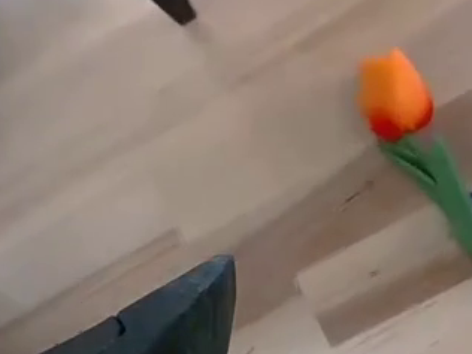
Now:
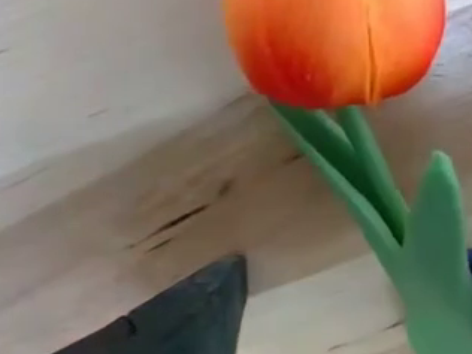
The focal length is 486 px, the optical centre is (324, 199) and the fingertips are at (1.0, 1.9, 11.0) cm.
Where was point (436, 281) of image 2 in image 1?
[452, 192]
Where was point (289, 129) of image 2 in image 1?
[389, 154]
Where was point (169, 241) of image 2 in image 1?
[346, 208]
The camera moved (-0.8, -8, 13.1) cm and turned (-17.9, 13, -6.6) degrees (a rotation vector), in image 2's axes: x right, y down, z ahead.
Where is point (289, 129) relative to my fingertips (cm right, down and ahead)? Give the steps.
Same point in image 1: (389, 154)
Lens distortion: small
Corrected for the turn = (389, 154) rotated by (17.9, -13, 6.6) degrees = (293, -7)
Disparity in y = -7 - 129 = -136 px
Pixels from centre = -7 - 199 = -206 px
Depth = (focal length * move down - pixels from centre * move ahead) / disparity = (486 * (-8) - (-206) * 13.1) / (-136) = (-3888 - (-2698.6)) / (-136) = -1189.4 / (-136) = 8.7 cm
Right of the camera = (x - centre x) * depth / focal length = (289 - 324) * 8.7 / 486 = -0.6 cm
Down from the camera = (y - centre y) * depth / focal length = (129 - 199) * 8.7 / 486 = -1.3 cm
From the fingertips = (right, down, depth) - fingertips = (-0.6, -1.3, 8.7) - (1.0, 1.9, 11.0) = (-1.6, -3.2, -2.3) cm
Would closing now pinch that exact spot? no
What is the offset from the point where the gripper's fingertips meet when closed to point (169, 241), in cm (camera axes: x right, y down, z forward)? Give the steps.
Same point in image 1: (346, 208)
Lens distortion: small
Corrected for the turn = (346, 208) rotated by (17.9, -13, 6.6) degrees = (241, 46)
Disparity in y = 46 - 241 = -195 px
Pixels from centre = 46 - 199 = -153 px
Depth = (focal length * move down - pixels from centre * move ahead) / disparity = (486 * (-8) - (-153) * 13.1) / (-195) = (-3888 - (-2004.3)) / (-195) = -1883.7 / (-195) = 9.7 cm
Right of the camera = (x - centre x) * depth / focal length = (169 - 324) * 9.7 / 486 = -3.1 cm
Down from the camera = (y - centre y) * depth / focal length = (241 - 199) * 9.7 / 486 = 0.8 cm
From the fingertips = (right, down, depth) - fingertips = (-3.1, 0.8, 9.7) - (1.0, 1.9, 11.0) = (-4.1, -1.1, -1.3) cm
Would closing now pinch that exact spot? maybe
